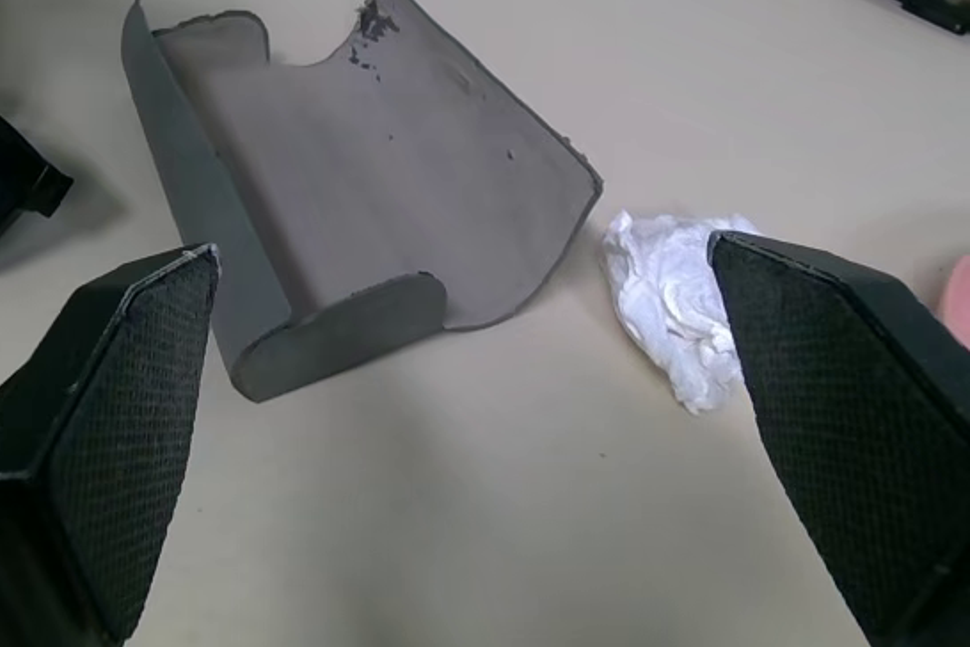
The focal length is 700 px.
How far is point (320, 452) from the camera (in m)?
0.177
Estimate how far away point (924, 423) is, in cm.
6.0
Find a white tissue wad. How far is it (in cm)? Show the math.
Location: (663, 285)
Edge pixels: (676, 394), (681, 219)
Size in the image = √((681 - 676)² + (394 - 219)²) = 175 px
True size ≈ 5.5 cm
Distance = focal length × true size / size in the image = 700 × 5.5 / 175 = 22.0 cm
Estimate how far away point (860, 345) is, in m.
0.069
